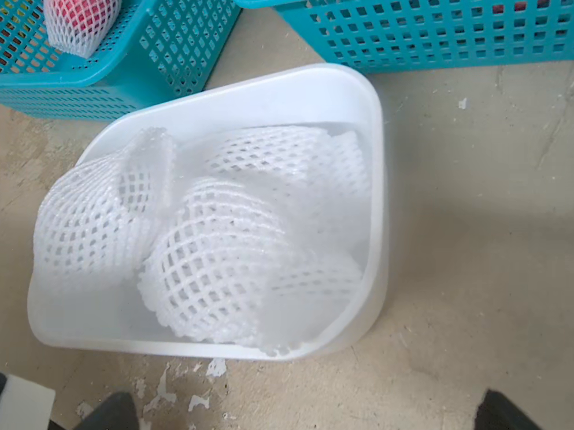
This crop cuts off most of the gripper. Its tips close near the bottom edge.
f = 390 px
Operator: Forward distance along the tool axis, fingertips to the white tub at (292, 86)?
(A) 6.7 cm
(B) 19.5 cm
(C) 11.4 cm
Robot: B
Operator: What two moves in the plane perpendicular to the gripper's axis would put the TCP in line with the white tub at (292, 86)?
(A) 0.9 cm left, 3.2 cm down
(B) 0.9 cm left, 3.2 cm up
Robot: B
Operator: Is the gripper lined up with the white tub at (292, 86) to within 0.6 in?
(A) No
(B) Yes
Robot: A
